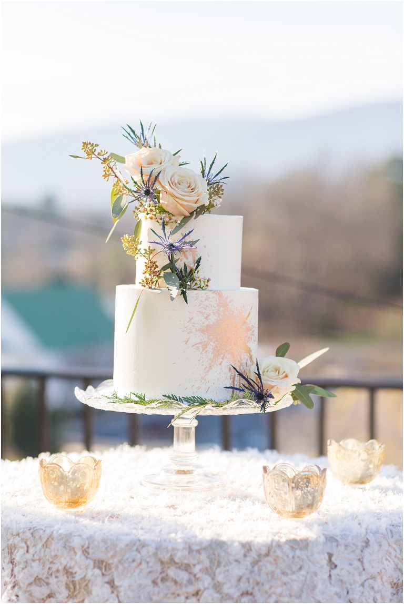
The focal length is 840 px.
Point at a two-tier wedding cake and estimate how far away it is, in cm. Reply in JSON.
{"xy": [188, 293], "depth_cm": 117.1}
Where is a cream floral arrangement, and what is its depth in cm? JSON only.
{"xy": [254, 389], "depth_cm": 116.6}
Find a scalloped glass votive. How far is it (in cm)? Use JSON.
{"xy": [294, 489], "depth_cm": 107.0}
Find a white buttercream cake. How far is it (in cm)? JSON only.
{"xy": [188, 327], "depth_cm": 116.9}
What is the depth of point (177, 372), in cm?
116.8
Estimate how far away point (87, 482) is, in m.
1.10
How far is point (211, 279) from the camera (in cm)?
120.7
